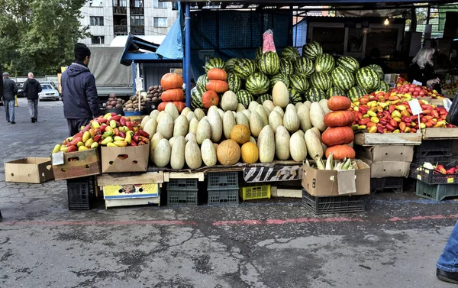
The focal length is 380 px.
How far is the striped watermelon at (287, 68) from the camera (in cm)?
765.6
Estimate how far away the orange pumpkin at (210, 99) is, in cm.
678.9
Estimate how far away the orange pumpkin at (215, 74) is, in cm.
705.5
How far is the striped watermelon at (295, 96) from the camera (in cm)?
716.8
